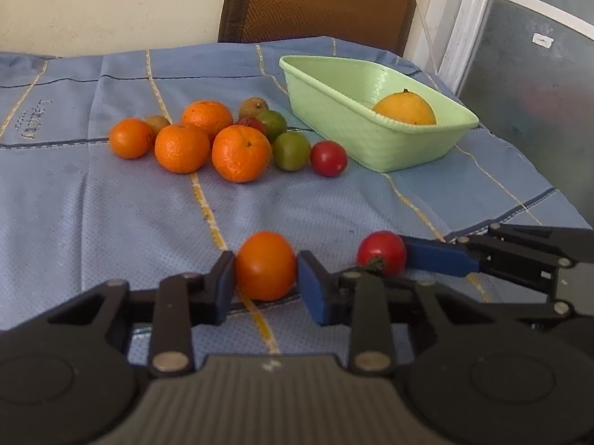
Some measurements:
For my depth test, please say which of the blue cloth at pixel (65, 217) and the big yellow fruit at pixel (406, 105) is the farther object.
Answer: The big yellow fruit.
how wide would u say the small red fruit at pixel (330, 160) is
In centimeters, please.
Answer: Approximately 2.8 centimeters.
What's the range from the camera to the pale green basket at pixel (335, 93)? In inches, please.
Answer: Approximately 10.3 inches.
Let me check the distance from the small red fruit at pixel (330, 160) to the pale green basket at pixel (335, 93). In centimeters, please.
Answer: Approximately 5.7 centimeters.
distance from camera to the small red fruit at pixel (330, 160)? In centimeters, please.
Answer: Approximately 24.5 centimeters.
